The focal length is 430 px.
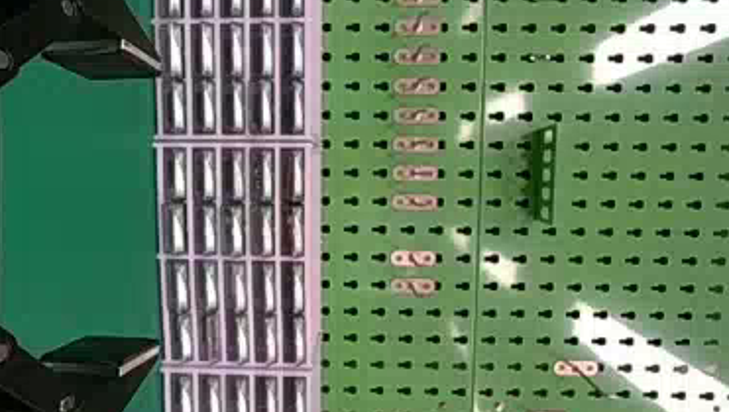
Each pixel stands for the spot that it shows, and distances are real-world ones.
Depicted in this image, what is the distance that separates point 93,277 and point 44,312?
75 millimetres

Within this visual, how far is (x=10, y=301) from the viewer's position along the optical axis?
0.355 meters

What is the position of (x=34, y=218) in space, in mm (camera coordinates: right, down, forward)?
(-305, 12, 380)

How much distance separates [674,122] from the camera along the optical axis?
737 millimetres

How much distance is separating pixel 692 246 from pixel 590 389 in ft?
1.021

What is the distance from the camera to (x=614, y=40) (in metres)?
0.725

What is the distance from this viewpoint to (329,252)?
29.77 inches

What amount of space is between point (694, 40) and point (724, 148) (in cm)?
19.3

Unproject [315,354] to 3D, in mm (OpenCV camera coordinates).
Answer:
(-80, 240, 683)

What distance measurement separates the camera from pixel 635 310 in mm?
760

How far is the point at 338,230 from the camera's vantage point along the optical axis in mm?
754

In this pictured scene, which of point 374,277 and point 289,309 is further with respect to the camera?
point 374,277

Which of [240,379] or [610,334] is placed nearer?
[240,379]

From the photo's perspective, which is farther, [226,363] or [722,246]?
[722,246]

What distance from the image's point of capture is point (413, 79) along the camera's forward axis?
2.404 feet

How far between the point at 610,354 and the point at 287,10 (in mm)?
790

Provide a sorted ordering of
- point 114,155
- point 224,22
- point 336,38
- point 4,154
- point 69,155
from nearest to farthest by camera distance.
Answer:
1. point 4,154
2. point 69,155
3. point 114,155
4. point 224,22
5. point 336,38

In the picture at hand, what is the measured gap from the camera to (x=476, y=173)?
743 mm

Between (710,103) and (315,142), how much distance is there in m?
0.674

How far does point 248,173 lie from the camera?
590 millimetres

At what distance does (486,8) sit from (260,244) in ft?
1.774

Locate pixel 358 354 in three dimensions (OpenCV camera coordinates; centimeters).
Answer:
(-1.1, 27.1, 77.2)

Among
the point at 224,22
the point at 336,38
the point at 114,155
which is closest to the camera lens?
the point at 114,155
